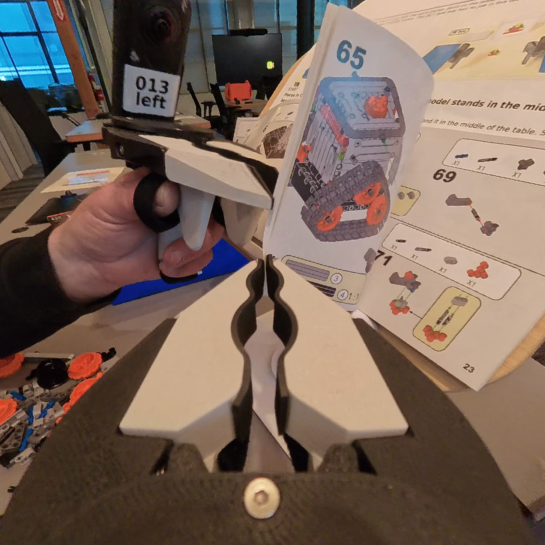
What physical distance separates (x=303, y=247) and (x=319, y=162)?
0.133 feet

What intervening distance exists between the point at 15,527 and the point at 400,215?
207mm

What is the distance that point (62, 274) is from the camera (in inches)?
9.98

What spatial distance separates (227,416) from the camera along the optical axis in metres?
0.067

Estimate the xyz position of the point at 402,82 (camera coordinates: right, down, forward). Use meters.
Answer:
(0.059, -0.086, 0.145)

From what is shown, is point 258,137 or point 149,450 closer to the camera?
point 149,450

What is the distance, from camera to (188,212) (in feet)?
0.603

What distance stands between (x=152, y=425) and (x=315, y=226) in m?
0.118

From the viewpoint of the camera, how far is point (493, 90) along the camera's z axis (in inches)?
7.53

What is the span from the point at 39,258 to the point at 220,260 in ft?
0.993

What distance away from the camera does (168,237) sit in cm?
23.1

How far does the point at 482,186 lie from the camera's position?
172 millimetres

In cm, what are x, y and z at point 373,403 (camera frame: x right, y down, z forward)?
(2.3, 3.0, 6.8)

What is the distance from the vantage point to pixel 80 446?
57 mm

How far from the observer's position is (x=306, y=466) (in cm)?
26.7

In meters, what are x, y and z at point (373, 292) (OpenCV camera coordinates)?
(0.061, 0.012, 0.185)

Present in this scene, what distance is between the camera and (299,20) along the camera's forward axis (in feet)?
2.835

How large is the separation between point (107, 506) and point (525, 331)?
0.167 metres

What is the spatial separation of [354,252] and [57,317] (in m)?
0.283
